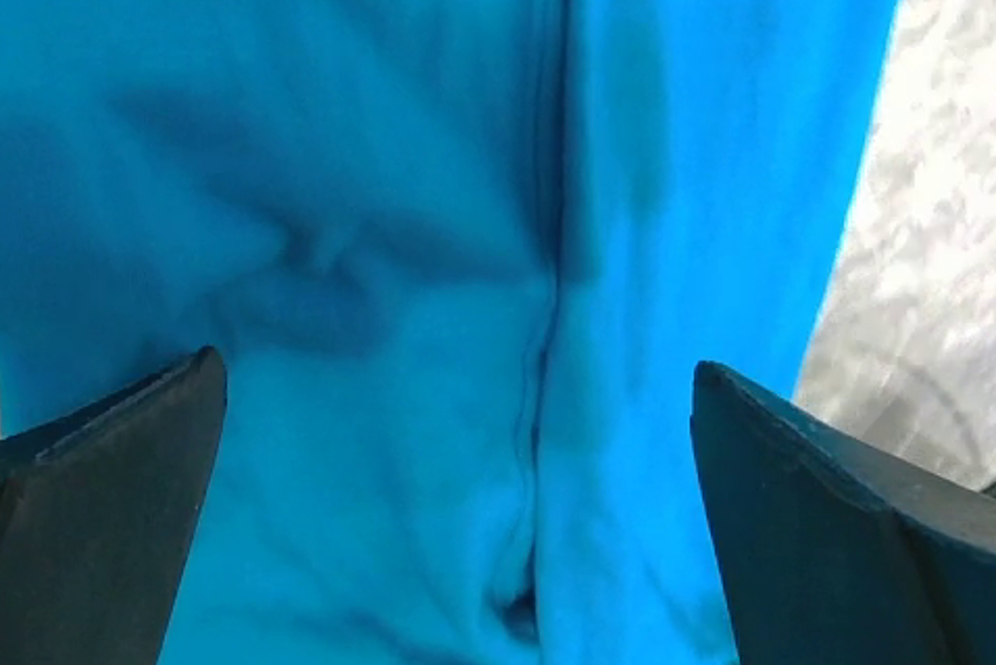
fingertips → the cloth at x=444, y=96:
5.1 cm.
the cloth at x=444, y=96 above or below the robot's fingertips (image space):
Above.
